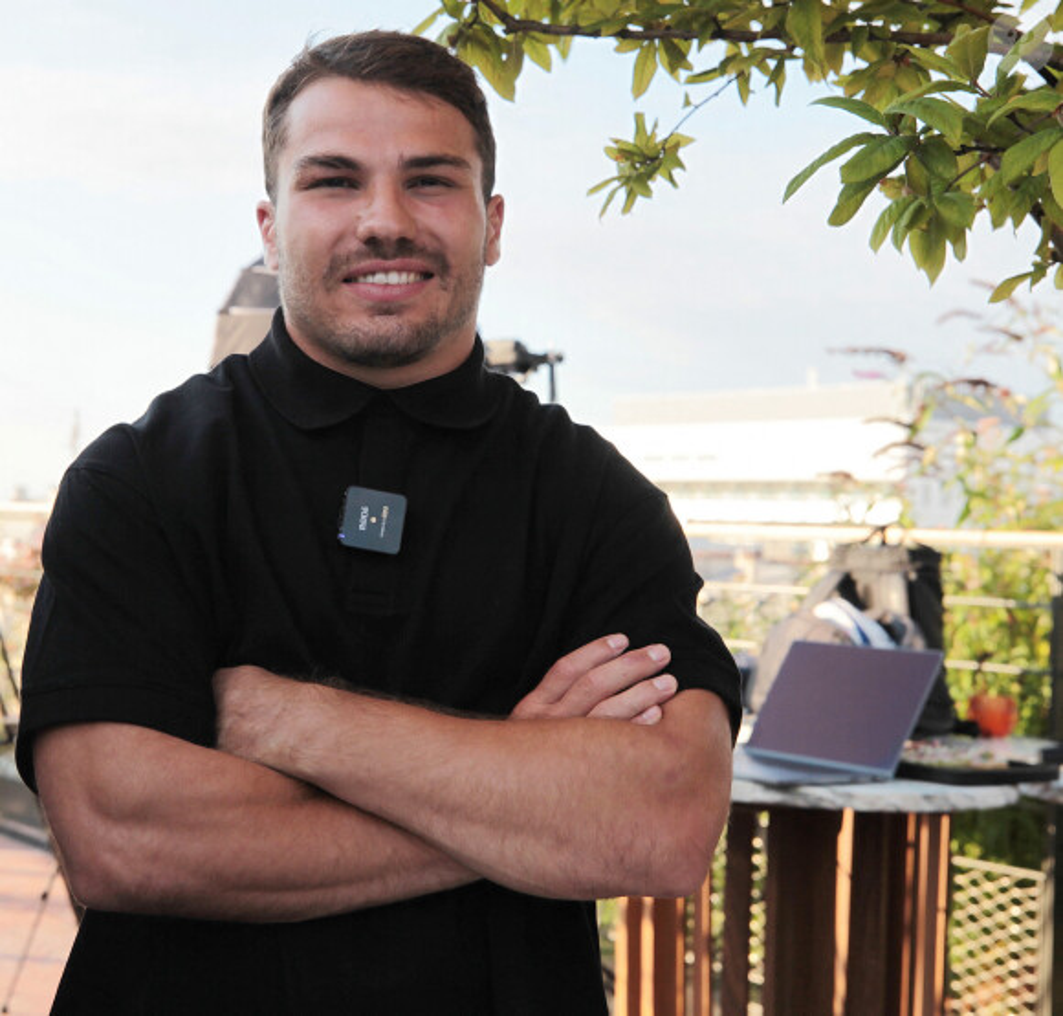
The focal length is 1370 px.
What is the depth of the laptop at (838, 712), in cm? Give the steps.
Endpoints: (736, 778), (940, 652)
True size ≈ 41.2 cm
Apparent size = sqrt((940 - 736)^2 + (778 - 652)^2) = 240 px
Distance = focal length * true size / apparent size = 1370 * 41.2 / 240 = 235.2 cm
